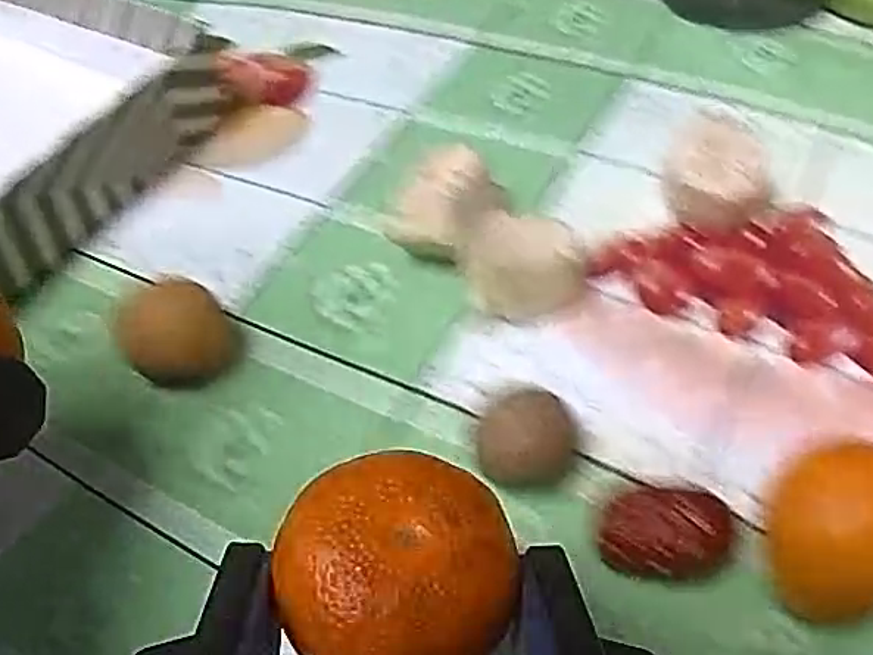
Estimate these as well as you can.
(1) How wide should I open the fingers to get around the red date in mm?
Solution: Approximately 18 millimetres.
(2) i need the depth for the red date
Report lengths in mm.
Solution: 163 millimetres from the camera.
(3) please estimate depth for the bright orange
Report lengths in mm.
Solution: I'd say 103 millimetres.
